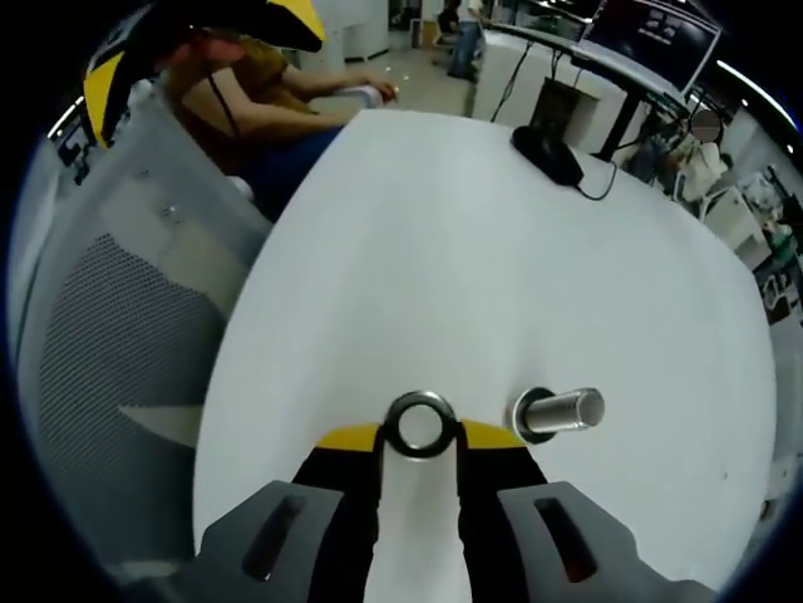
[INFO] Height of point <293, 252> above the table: 0.0 cm
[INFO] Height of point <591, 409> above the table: 6.7 cm
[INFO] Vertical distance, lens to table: 16.5 cm
